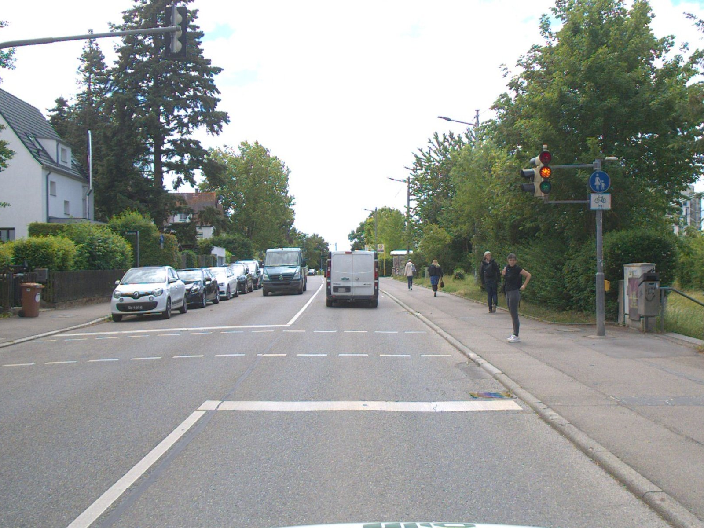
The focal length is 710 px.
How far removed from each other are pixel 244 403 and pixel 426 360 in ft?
14.1

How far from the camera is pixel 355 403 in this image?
7829 millimetres

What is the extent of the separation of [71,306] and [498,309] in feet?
47.8

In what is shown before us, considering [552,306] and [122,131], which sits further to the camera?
[122,131]

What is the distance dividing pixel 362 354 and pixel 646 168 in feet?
32.7

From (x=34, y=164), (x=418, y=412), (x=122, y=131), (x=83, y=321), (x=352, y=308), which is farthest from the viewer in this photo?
(x=122, y=131)

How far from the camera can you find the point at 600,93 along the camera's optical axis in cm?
1750

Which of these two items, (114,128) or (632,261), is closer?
(632,261)

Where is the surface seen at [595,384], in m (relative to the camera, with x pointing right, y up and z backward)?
(3.05, -1.44, -8.79)

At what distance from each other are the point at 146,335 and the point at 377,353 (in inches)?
265

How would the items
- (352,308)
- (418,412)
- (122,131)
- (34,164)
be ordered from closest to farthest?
(418,412) < (352,308) < (34,164) < (122,131)

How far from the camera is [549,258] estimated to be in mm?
20952

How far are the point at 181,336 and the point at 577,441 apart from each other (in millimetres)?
11358

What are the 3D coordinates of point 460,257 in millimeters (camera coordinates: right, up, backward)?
(9147, 500, -59431)

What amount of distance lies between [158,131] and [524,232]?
3289 centimetres

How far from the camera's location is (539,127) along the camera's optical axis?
57.5 ft

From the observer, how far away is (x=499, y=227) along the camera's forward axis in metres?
27.3

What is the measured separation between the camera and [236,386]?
8.97 m

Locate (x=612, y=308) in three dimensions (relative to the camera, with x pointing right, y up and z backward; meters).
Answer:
(6.28, -1.02, -16.91)

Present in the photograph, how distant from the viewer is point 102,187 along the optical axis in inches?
2063

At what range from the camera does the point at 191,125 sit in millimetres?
53654

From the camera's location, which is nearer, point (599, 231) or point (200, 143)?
point (599, 231)

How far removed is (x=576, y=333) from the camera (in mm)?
14867
